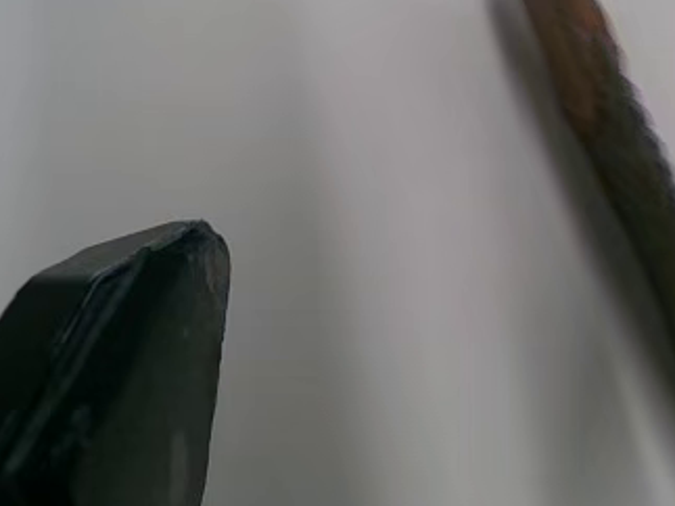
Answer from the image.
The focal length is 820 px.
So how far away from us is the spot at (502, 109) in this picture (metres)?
0.165 metres
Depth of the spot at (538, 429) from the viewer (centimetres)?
14.7 centimetres
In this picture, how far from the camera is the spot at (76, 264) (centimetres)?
8.0 centimetres
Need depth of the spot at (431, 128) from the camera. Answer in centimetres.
16.2 centimetres
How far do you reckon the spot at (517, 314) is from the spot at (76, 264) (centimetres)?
9.3 centimetres
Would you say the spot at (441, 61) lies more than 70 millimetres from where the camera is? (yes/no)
yes
